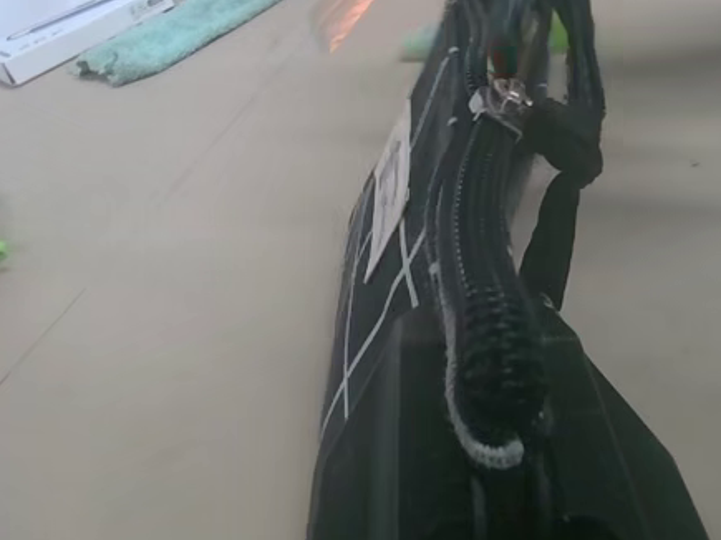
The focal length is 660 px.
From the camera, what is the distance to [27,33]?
0.677 m

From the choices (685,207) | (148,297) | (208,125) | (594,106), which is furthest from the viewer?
(208,125)

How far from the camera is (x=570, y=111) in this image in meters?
0.105

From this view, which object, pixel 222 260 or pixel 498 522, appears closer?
pixel 498 522

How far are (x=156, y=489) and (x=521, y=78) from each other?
0.559 feet

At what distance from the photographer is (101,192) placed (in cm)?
39.1

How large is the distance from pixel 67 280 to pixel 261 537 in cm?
19.6

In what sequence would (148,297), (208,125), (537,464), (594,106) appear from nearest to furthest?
(537,464), (594,106), (148,297), (208,125)

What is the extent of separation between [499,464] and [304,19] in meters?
0.539

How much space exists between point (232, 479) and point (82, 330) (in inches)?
4.92

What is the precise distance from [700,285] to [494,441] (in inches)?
6.85

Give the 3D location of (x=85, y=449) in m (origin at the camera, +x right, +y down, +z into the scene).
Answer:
(-0.096, 0.063, 0.232)

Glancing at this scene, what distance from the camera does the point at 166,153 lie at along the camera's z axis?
0.410 m

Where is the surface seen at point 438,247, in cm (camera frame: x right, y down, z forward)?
(1.0, -0.3, 7.9)

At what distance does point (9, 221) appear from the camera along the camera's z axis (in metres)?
0.397

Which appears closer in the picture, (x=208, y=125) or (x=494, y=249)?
(x=494, y=249)

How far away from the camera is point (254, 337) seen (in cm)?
25.1

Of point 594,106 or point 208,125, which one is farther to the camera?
point 208,125

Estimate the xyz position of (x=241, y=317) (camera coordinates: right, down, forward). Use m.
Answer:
(-0.047, 0.019, 0.263)

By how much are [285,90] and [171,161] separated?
91mm

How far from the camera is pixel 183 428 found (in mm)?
226

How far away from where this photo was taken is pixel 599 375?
72mm

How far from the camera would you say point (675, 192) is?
9.50 inches
